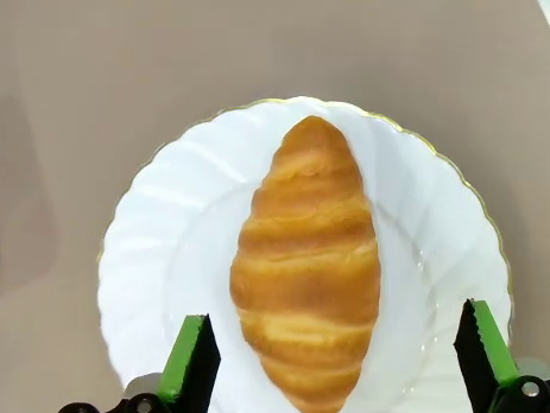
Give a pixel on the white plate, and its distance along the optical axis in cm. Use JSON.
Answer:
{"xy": [448, 223], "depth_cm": 19.3}

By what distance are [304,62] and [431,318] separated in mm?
146

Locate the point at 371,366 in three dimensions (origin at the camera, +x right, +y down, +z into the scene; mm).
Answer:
(49, 82, 208)

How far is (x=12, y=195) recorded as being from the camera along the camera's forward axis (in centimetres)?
26.0

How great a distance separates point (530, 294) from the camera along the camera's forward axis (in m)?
0.199

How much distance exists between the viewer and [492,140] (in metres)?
0.198

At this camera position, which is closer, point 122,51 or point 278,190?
point 278,190

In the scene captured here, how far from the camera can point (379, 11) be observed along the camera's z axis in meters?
0.205

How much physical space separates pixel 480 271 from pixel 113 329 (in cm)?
20.1

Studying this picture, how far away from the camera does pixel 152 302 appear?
0.228 metres

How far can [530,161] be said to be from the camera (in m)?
0.195

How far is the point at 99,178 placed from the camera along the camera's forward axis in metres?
0.244

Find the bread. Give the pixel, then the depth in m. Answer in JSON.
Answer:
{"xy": [307, 271], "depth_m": 0.171}

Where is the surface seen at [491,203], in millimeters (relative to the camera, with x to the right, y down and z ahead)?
(110, -1, 201)

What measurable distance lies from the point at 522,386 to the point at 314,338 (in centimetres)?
9.9

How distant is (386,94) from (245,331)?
0.135m

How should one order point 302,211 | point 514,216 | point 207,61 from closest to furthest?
1. point 302,211
2. point 514,216
3. point 207,61

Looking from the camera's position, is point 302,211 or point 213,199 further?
point 213,199

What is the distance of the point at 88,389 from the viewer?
0.258 meters
